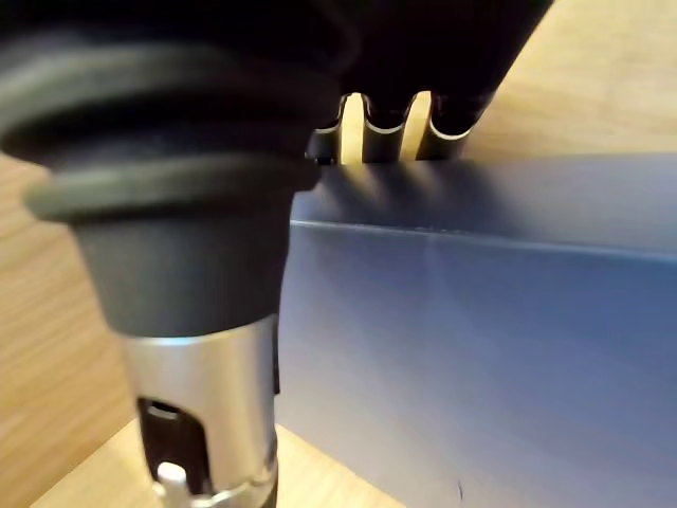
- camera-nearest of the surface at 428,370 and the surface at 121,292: the surface at 121,292
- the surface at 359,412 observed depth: 16.9 cm
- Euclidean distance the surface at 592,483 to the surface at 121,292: 15.1 cm
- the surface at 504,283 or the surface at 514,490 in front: the surface at 504,283
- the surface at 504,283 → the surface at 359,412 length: 11.4 cm
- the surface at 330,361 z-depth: 14.3 cm
